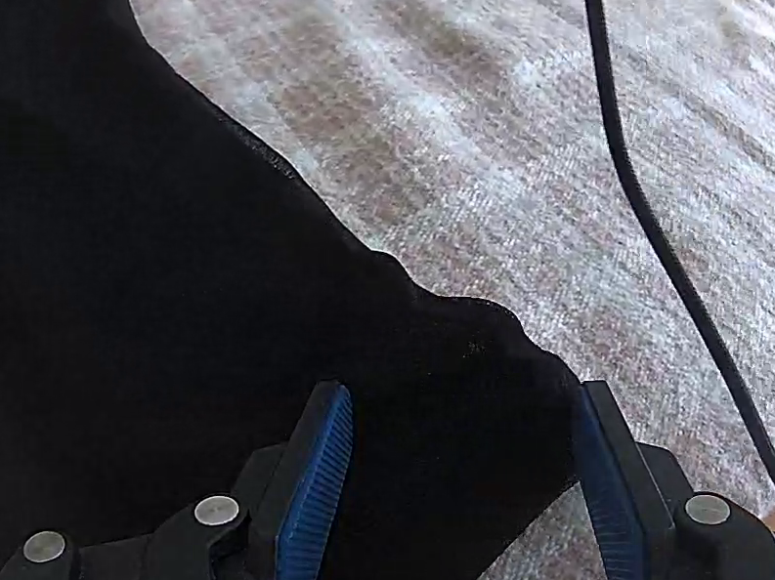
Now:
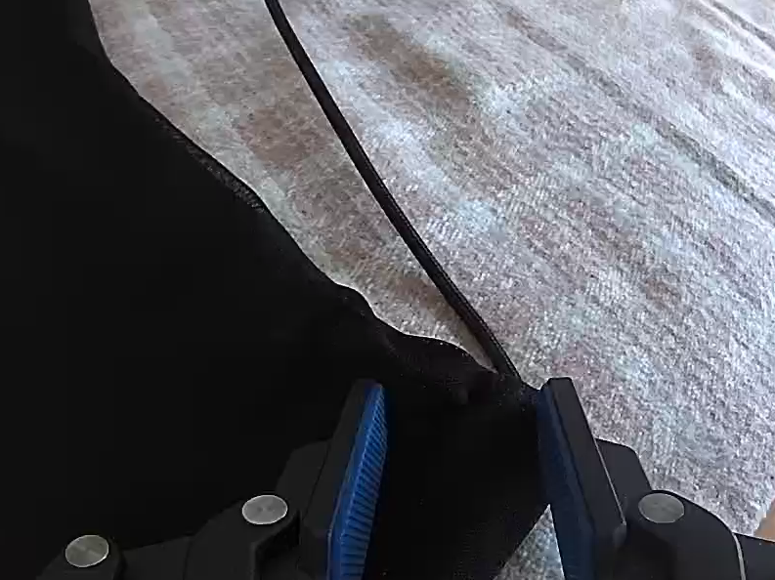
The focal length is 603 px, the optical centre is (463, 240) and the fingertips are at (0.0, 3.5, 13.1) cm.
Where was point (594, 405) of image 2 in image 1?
[620, 367]
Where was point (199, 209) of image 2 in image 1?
[236, 176]
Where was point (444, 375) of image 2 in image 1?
[473, 332]
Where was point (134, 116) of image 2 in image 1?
[166, 92]
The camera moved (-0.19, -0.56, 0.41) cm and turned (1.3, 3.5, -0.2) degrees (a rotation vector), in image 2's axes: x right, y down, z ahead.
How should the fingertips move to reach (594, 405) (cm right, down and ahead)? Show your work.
Same point in image 1: (620, 367)
Lens distortion: too large to triangulate
Depth by eye ≈ 14.2 cm
Right of the camera ≈ 3.2 cm
Down from the camera ≈ 4.1 cm
From the fingertips = (right, down, depth) − fingertips = (3.2, 4.1, 14.2) − (0.0, 3.5, 13.1) = (3.2, 0.6, 1.1) cm
If I closed now, would that point be between the fingertips? maybe
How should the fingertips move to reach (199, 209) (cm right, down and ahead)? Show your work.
Same point in image 1: (236, 176)
Lens distortion: too large to triangulate
Depth by eye ≈ 14.4 cm
Right of the camera ≈ -6.8 cm
Down from the camera ≈ -0.8 cm
From the fingertips = (right, down, depth) − fingertips = (-6.8, -0.8, 14.4) − (0.0, 3.5, 13.1) = (-6.8, -4.3, 1.3) cm
If I closed now, would that point be between the fingertips? no
